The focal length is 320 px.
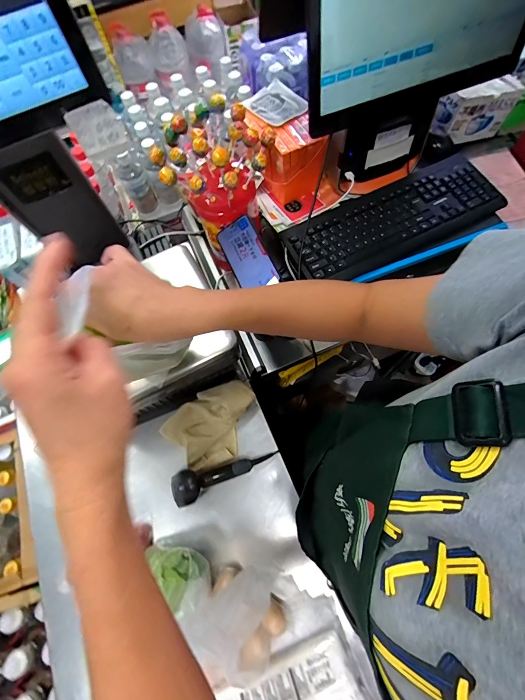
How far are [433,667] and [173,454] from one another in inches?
23.38

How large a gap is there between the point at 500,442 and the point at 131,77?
2886mm

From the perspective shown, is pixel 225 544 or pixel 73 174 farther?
pixel 225 544

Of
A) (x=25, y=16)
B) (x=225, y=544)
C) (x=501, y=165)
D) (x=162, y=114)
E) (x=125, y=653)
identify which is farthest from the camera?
(x=501, y=165)

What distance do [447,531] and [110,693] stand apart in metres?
0.206

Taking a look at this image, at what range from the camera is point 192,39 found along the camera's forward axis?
2.050 metres

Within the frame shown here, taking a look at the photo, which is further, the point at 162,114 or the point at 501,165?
the point at 501,165

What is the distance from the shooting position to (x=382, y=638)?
19.7cm

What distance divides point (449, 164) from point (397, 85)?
0.999ft

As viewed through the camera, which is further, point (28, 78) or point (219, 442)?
point (219, 442)

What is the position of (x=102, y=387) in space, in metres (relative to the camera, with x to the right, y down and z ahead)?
(-0.097, 0.023, 0.191)

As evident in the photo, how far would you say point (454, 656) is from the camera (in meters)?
0.162

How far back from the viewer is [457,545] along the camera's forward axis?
18.2cm

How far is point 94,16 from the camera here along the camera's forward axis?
1.677 meters

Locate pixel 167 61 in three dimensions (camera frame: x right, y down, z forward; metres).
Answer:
(-0.635, -1.920, 2.107)

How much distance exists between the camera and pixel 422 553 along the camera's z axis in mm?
199

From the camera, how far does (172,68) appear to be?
6.986 feet

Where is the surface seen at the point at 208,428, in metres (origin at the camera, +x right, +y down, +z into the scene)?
(-0.110, 0.161, 0.648)

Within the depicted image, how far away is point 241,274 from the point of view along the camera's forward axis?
58.9 cm

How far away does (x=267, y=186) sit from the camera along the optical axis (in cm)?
70.6

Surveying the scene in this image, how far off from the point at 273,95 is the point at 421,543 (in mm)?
795

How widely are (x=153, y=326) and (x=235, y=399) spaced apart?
1.226 feet

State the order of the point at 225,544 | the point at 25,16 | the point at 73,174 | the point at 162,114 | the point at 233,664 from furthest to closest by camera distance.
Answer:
1. the point at 162,114
2. the point at 225,544
3. the point at 73,174
4. the point at 233,664
5. the point at 25,16
